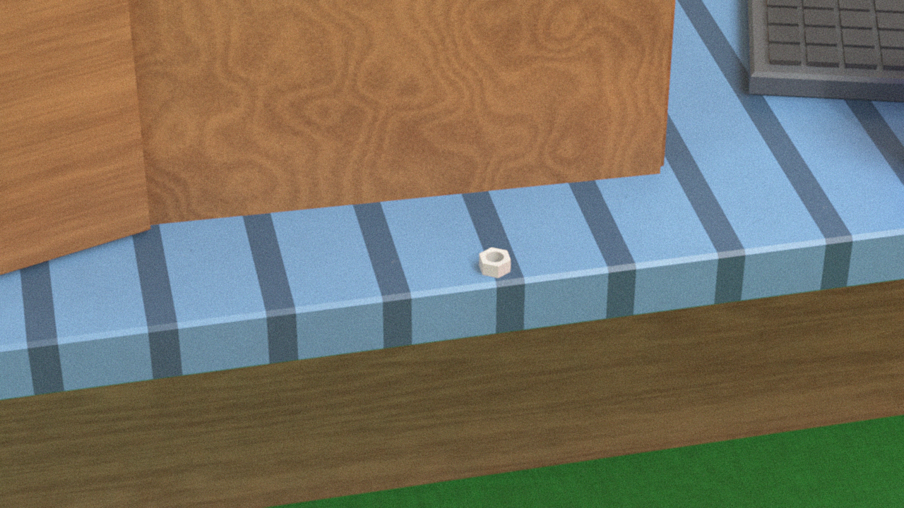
**I need to know which of pixel (143, 37) and pixel (782, 22) is farther from the camera.**
pixel (782, 22)

**Answer this for the image: pixel (840, 387) closer to the camera than pixel (764, 22)?**
nope

**Given pixel (121, 115) and pixel (525, 404), return the one farther from the camera.**
pixel (525, 404)

**How far does pixel (121, 115) sit from the nut at (494, 262) in cm?**
17.8 cm

**Could you work out the distance between pixel (525, 404) and pixel (840, 387) in cm?**
33.7 cm

**how far pixel (764, 22) from pixel (143, 37)
[cm]**
35.2 cm

**What's the distance from my viewpoint to the nut at (494, 262) in cm?**
96.2 cm

**Estimate the camera's range to pixel (394, 298). [cm]**
95.4 cm

